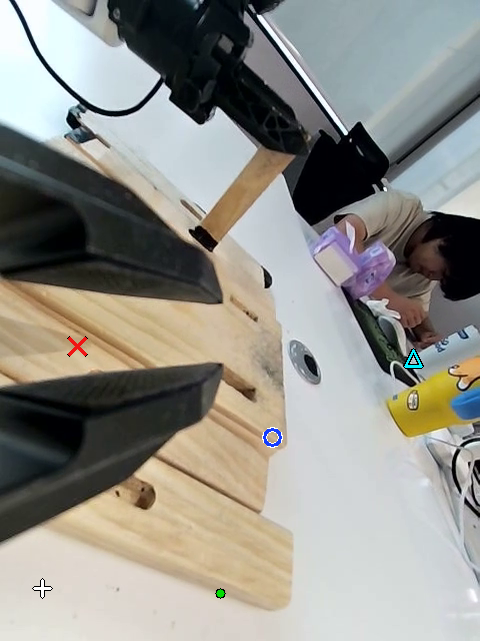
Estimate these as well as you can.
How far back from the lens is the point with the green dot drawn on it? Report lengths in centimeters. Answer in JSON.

{"estimate_cm": 15.0}

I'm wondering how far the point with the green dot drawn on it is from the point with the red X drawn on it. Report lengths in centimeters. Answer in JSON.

{"estimate_cm": 14.1}

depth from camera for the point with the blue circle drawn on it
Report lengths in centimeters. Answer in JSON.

{"estimate_cm": 20.3}

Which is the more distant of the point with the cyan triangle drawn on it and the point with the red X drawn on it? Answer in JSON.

{"estimate": "point with the cyan triangle drawn on it"}

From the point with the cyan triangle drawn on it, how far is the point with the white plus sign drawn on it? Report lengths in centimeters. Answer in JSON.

{"estimate_cm": 96.3}

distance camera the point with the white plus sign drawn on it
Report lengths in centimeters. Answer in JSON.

{"estimate_cm": 10.9}

